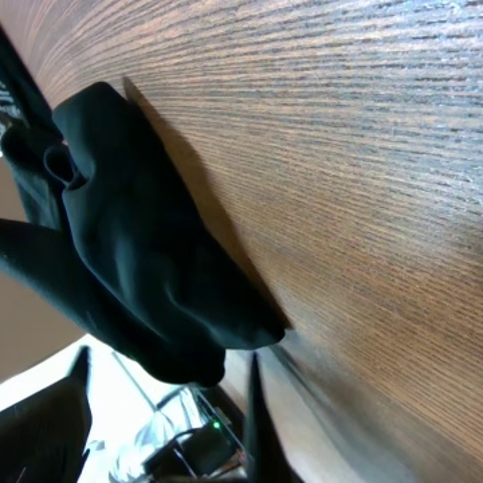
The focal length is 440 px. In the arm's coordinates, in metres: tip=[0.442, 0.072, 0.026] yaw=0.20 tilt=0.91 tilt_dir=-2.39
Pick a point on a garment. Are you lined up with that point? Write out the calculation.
Garment: at (116, 252)
Going straight down, the gripper lands at: (416, 301)
Error right in the image ≈ -0.128 m
Error up in the image ≈ -0.061 m (measured in the arm's xy plane; from this camera angle, the point appears above the landing spot)
Image right, in the arm's axes = (cos(yaw), sin(yaw)) = (cos(0.20), sin(0.20)) = (0.980, 0.199)
Image up, in the arm's axes = (-sin(yaw), cos(yaw)) = (-0.199, 0.980)
Move = error right × image right + error up × image up = -0.128 × (0.980, 0.199) + (-0.061) × (-0.199, 0.980) = (-0.113, -0.085) m
Goal = tip + move = (0.442, 0.072) + (-0.113, -0.085) = (0.329, -0.013) m
Length of the move = √((-0.113)² + (-0.085)²) = 0.141 m
Lined up (within 0.02 m)? 0.141 ≥ 0.02, so no
